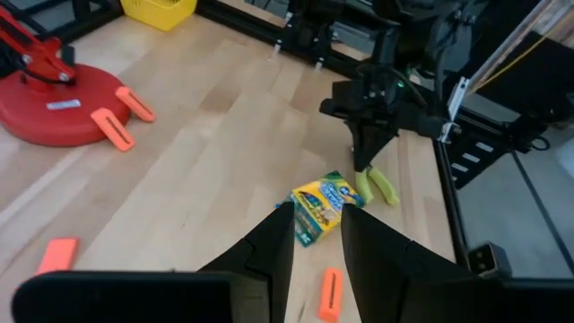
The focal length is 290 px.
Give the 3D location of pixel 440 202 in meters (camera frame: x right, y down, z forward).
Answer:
(0.276, 0.069, 0.527)

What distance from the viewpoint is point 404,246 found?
71 millimetres

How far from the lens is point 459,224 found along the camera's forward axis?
498 mm

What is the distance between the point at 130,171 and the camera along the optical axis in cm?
37.2

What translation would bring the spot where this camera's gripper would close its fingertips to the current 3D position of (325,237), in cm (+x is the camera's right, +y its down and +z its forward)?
(3.9, 8.1, 29.2)

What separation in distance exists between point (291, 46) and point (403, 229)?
0.481 meters

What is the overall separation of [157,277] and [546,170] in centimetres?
347.5

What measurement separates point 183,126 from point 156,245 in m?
0.197

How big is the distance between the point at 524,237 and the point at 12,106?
2496mm

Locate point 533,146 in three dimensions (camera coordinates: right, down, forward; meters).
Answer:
(0.627, -0.046, 0.739)

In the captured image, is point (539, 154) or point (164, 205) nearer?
point (164, 205)

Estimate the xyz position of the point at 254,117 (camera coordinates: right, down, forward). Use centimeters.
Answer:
(-6.3, -8.4, 51.5)

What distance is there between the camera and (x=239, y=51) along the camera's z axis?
63.9 cm

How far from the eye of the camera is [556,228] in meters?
2.072

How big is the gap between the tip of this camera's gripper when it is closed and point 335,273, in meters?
0.279

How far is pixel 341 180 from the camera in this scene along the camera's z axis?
44.7 centimetres

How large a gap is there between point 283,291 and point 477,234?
208.9 centimetres

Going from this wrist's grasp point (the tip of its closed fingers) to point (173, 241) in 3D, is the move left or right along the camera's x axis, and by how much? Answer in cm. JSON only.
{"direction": "left", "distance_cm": 14.4}

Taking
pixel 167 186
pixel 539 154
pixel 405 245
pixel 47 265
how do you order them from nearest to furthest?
pixel 405 245 < pixel 47 265 < pixel 167 186 < pixel 539 154

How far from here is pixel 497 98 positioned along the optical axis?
315.3cm

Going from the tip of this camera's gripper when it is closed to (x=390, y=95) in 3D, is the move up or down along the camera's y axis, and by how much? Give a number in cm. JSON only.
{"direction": "up", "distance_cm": 11.0}

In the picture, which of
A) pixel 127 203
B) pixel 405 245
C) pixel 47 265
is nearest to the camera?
pixel 405 245

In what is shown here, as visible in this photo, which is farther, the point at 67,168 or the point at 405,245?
the point at 67,168

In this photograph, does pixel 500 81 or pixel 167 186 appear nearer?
pixel 167 186

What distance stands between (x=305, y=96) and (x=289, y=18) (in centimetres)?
29.5

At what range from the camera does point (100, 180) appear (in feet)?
1.152

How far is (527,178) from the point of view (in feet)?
7.896
